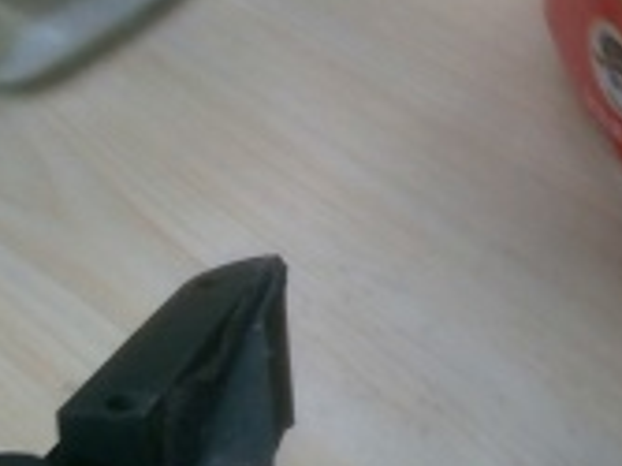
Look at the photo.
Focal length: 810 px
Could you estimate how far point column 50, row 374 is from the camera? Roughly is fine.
17 cm

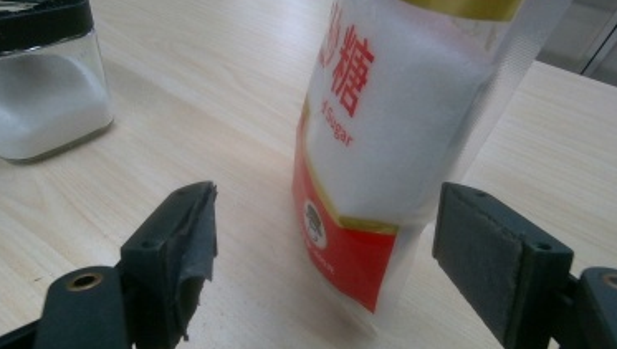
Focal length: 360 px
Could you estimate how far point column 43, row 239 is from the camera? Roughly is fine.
17 cm

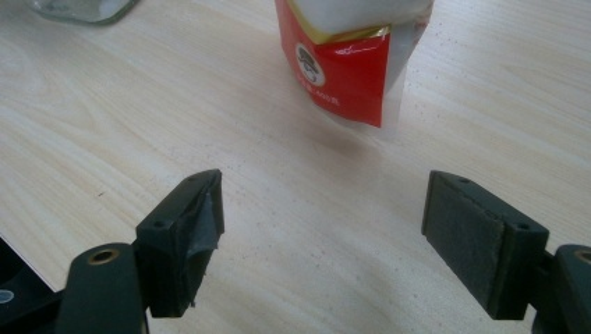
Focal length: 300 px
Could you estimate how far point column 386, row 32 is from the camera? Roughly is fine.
12 cm

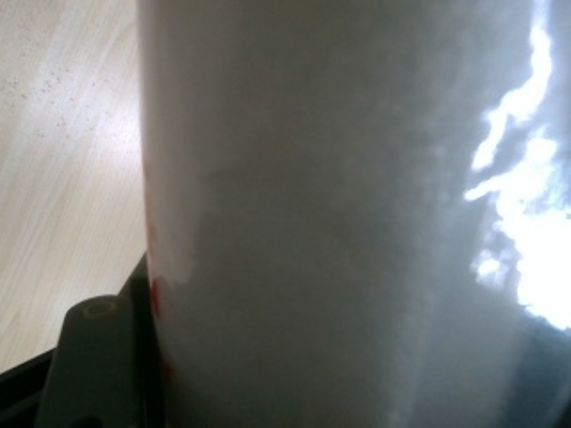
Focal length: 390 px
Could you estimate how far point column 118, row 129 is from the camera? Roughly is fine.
31 cm

